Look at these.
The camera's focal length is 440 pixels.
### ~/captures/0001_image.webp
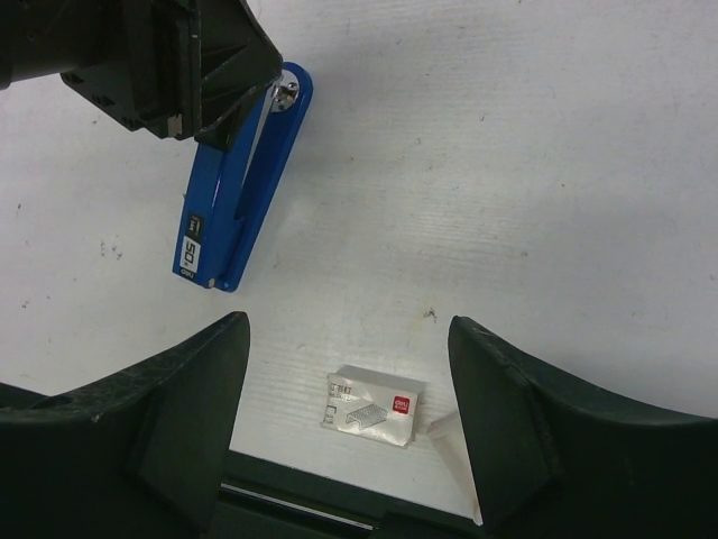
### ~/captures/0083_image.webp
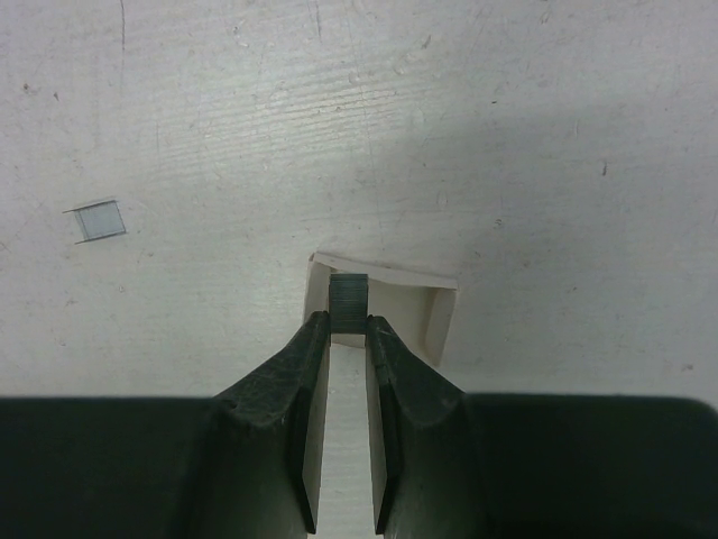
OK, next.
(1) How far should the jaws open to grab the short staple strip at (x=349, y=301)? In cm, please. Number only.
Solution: 1.3
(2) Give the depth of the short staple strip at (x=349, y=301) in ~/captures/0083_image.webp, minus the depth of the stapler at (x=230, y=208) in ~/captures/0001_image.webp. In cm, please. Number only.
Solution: -11.4
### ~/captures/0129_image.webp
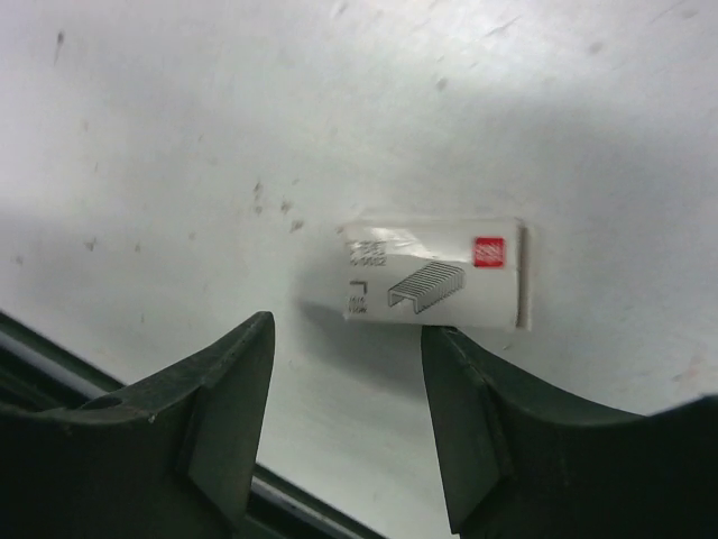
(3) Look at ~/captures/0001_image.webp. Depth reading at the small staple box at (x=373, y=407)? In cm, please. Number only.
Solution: 24.0
